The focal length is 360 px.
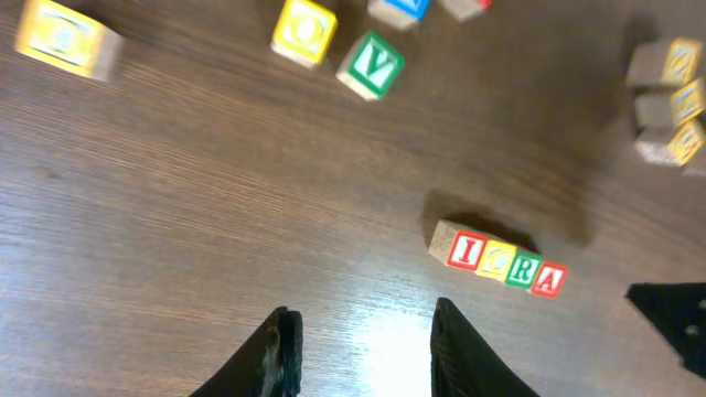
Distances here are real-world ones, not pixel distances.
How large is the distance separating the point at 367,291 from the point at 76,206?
217 millimetres

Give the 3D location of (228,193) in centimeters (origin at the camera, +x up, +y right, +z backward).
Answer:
(0.4, -8.8, -25.4)

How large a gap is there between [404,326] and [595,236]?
21.4 centimetres

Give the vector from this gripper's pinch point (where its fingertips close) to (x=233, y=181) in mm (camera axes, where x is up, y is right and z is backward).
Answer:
(46, -84, -158)

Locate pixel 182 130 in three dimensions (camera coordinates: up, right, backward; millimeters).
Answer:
(46, -114, -237)

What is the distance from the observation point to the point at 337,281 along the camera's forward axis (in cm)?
29.2

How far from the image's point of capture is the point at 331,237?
28.2 centimetres

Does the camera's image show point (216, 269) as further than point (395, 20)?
Yes

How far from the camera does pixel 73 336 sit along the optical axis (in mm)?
247

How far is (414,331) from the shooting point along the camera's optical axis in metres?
0.32

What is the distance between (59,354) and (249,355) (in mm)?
269

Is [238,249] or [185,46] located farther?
[238,249]

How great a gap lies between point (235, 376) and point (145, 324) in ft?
0.80

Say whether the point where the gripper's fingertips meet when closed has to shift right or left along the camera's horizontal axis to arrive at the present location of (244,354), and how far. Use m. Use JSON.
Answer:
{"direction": "left", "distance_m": 0.020}

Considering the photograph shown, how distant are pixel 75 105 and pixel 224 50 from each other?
0.317ft

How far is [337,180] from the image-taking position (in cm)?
27.3

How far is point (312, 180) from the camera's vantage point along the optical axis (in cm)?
26.8

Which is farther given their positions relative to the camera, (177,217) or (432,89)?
(432,89)

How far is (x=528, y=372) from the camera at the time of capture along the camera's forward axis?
0.37 metres

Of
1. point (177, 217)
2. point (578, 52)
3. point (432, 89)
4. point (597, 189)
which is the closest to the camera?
point (177, 217)

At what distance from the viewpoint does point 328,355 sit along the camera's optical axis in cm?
30.5

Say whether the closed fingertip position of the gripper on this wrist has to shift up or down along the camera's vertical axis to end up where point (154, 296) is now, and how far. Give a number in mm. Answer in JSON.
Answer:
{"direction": "down", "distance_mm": 36}

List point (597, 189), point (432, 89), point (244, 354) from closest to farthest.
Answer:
point (244, 354) < point (432, 89) < point (597, 189)

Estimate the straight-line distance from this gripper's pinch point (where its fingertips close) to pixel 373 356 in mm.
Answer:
247

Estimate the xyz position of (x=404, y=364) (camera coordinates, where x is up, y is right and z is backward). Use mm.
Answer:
(-152, 47, -328)

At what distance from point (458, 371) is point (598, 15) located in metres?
0.36

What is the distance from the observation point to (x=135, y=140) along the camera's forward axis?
0.23m
